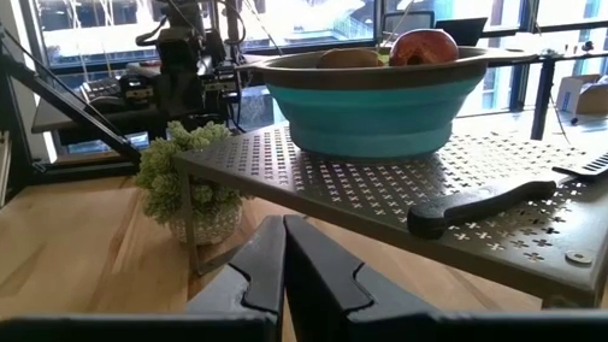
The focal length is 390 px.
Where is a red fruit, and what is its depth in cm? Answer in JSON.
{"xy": [426, 46], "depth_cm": 26.3}
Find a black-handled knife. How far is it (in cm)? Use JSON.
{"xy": [464, 207], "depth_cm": 21.2}
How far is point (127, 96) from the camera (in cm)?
61.1
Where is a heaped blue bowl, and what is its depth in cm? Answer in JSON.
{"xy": [361, 112], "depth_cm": 27.5}
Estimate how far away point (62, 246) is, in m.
0.496
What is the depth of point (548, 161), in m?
0.278
